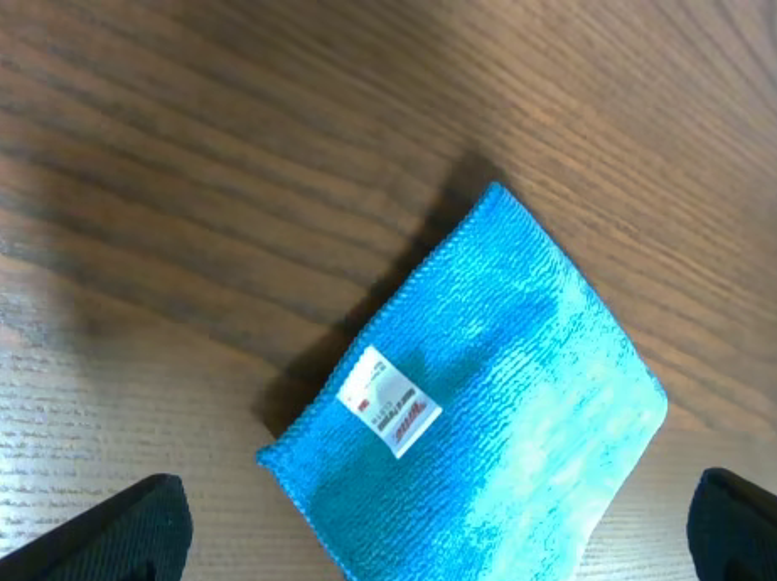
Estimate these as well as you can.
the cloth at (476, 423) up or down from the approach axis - down
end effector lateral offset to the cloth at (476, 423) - 1.6 cm to the right
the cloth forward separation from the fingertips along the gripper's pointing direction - 6.9 cm
